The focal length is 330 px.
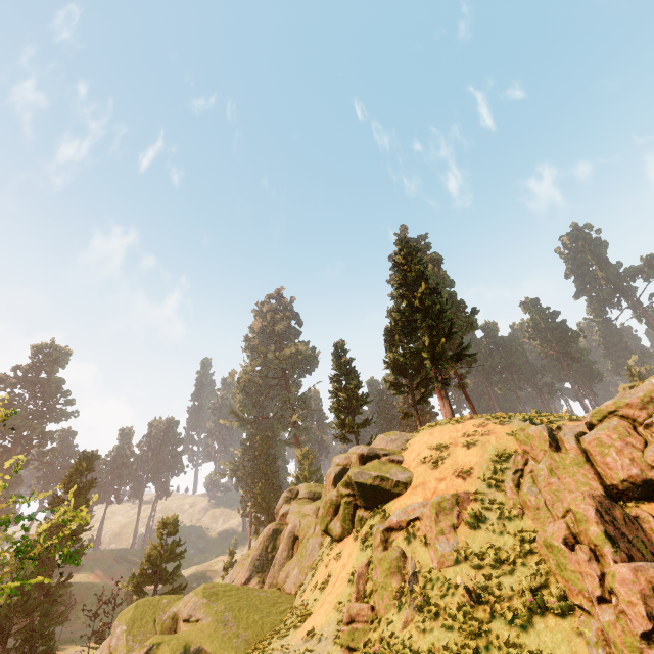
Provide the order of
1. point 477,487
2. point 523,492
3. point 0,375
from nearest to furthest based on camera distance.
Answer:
point 523,492, point 477,487, point 0,375

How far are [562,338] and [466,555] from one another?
275 feet

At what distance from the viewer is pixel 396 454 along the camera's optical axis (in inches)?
705

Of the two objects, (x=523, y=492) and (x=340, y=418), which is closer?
(x=523, y=492)

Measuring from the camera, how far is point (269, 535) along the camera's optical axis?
98.1 ft

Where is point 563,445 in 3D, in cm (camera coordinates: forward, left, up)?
(1161, -840, -419)

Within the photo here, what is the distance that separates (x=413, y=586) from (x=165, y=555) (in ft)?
119

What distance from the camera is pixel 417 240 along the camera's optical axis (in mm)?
59344

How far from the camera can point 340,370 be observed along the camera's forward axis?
38.9 metres

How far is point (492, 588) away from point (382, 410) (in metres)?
69.5

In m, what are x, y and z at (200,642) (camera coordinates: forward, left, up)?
(15.23, 5.88, -14.69)

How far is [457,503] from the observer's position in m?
12.3

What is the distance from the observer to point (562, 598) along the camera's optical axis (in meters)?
8.09

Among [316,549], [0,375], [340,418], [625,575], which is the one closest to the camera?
[625,575]

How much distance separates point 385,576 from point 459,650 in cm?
365

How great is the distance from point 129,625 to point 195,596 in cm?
556

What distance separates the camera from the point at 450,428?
1705 centimetres

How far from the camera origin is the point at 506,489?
1183 centimetres

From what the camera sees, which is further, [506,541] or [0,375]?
[0,375]

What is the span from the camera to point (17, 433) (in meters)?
71.0

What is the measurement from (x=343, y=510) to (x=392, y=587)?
5.66m

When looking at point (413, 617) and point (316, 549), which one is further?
point (316, 549)

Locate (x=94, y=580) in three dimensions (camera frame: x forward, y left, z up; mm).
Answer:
(70000, 49766, -54359)
